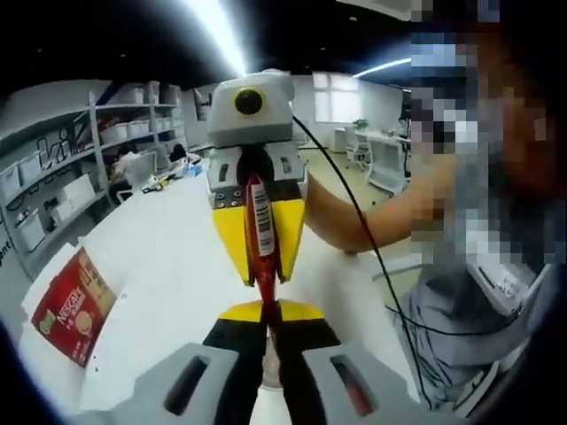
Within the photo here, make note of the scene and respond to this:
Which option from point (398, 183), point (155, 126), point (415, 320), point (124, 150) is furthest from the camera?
point (155, 126)

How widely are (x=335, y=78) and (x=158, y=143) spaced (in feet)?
14.694

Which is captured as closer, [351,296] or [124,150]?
[351,296]

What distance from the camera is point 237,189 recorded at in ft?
0.422

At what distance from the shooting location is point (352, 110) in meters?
4.188

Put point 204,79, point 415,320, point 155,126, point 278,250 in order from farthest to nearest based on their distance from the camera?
point 204,79 → point 155,126 → point 415,320 → point 278,250

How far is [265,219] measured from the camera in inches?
3.82

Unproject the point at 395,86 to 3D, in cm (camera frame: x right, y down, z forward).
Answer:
(335.8, -366.1, 360.1)

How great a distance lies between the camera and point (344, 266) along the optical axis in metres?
0.403

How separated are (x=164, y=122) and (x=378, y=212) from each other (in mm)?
3918

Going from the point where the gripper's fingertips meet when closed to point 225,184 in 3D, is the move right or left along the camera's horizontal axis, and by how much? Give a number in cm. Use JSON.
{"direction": "left", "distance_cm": 3.6}

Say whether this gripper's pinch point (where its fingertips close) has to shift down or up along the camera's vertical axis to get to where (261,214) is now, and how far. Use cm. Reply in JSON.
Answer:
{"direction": "up", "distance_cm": 5.0}

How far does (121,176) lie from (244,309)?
2547mm

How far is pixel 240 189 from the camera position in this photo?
12.8 cm

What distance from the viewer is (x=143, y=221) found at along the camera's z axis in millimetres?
653

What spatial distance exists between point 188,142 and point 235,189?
4.961 metres

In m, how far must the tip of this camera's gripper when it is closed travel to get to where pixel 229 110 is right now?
0.145

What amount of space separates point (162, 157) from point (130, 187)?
34.41 inches

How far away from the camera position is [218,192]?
0.423 ft

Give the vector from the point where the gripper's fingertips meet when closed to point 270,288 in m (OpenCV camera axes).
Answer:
(-0.002, -0.011, -0.030)

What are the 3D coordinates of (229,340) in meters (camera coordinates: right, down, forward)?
(-0.021, 0.055, 0.065)

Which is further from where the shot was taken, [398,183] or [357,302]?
[398,183]

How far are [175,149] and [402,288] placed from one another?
3.799 metres

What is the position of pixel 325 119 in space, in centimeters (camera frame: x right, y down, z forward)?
(124.3, -250.4, 436.6)

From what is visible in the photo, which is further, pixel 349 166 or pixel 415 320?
pixel 349 166

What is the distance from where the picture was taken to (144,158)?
1.649 meters

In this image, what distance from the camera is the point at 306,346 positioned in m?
0.061
